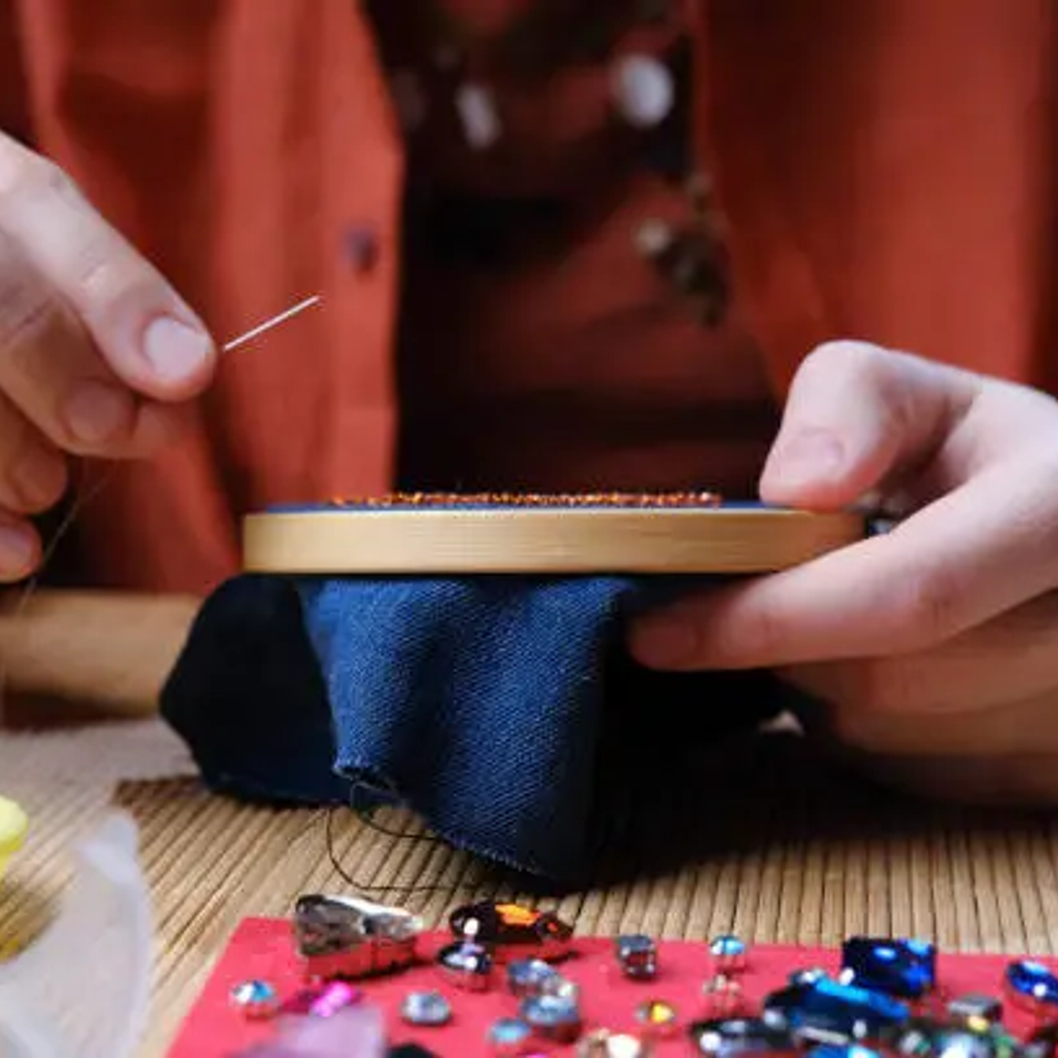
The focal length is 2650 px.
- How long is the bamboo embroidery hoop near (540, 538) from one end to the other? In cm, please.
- Best guess, 12.8 cm.
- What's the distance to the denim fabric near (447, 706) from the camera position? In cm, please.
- Approximately 54.9 cm.
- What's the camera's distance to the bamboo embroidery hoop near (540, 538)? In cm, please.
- Maybe 54.6 cm.
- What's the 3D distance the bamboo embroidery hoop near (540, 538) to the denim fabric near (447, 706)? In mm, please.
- Approximately 40 mm.
